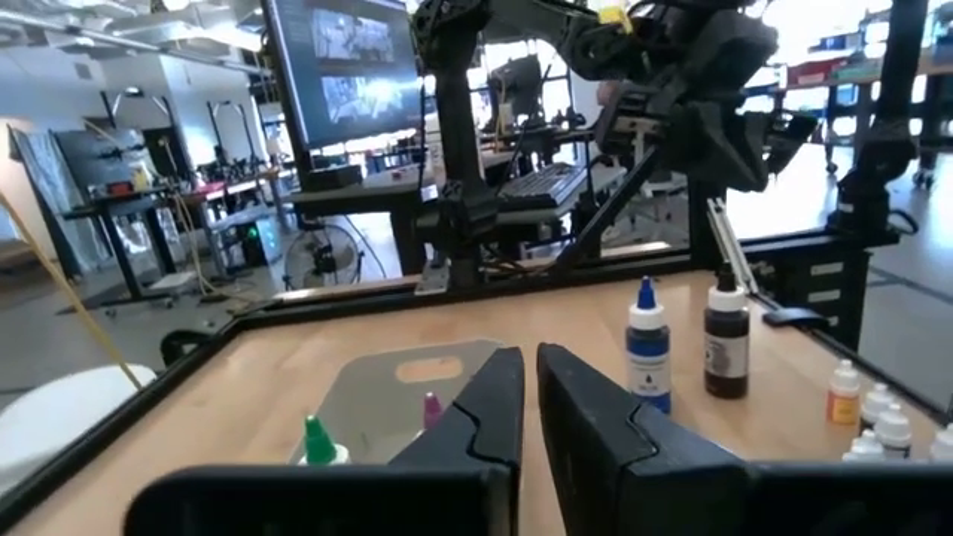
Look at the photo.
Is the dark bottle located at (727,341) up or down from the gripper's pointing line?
Move the gripper down.
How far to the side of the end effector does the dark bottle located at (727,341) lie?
Probably 193 mm to the right.
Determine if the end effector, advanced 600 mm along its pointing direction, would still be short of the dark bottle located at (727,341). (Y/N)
N.
